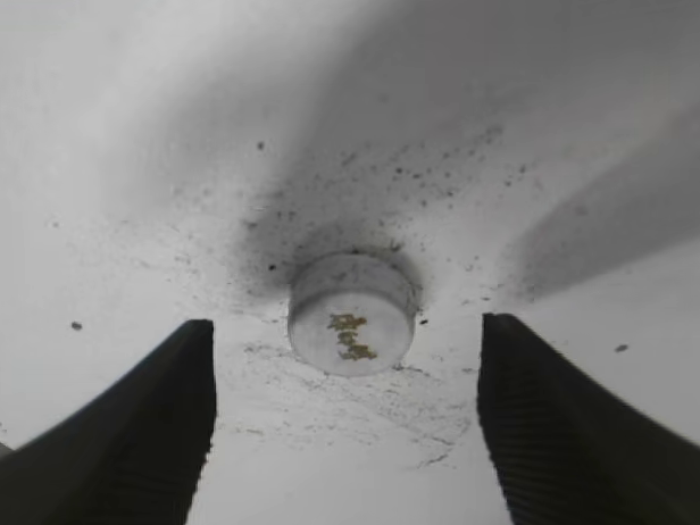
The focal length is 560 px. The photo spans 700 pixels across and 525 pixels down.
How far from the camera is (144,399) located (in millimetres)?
87

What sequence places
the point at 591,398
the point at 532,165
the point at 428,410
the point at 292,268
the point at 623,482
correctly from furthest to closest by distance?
the point at 428,410 > the point at 292,268 > the point at 532,165 > the point at 591,398 > the point at 623,482

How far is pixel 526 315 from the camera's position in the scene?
0.133m

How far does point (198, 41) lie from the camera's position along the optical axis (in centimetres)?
9.8

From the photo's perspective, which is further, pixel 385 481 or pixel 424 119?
pixel 385 481

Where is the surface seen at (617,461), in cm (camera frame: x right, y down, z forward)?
(3.3, 2.4, 7.0)

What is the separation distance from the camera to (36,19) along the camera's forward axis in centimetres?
9.8

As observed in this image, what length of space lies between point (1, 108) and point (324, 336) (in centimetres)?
7.9

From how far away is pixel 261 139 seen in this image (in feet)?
0.358

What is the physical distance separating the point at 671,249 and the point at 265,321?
94 mm

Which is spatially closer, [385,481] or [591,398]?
[591,398]

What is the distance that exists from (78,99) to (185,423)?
0.064 meters

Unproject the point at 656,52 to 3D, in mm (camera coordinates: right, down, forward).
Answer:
(52, -36, 94)

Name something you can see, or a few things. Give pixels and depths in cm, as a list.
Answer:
- cap (352, 314): 12.1 cm

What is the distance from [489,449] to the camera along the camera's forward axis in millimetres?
115

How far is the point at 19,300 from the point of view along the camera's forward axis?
0.141 m

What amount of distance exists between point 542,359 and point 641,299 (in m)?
0.046

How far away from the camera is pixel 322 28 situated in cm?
9.5
